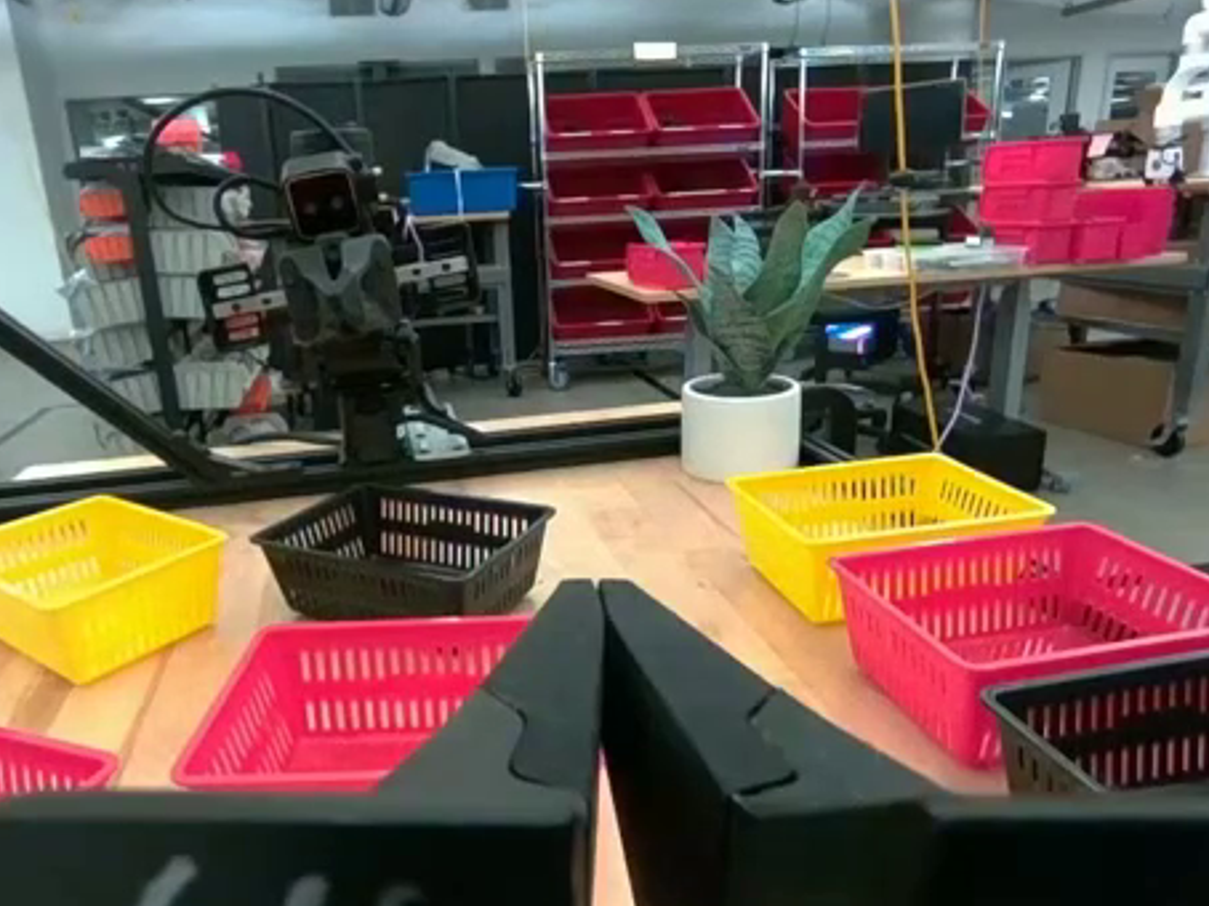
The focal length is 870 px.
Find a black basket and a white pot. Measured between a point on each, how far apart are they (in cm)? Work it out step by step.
Black basket: at (379, 531), depth ≈ 59.4 cm
White pot: at (738, 430), depth ≈ 68.9 cm
Gap in the image plane ≈ 28.1 cm
Depth gap = 68.9 - 59.4 = 9.5 cm
Straight-line distance = sqrt(gap in the image plane^2 + depth gap^2) = sqrt(28.1^2 + 9.5^2) = 29.7 cm
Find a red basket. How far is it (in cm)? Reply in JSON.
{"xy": [989, 608], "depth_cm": 44.7}
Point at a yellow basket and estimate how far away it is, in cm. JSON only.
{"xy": [118, 608], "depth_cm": 46.2}
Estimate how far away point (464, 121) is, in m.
4.308
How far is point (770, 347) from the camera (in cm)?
68.3
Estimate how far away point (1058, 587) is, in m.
0.450
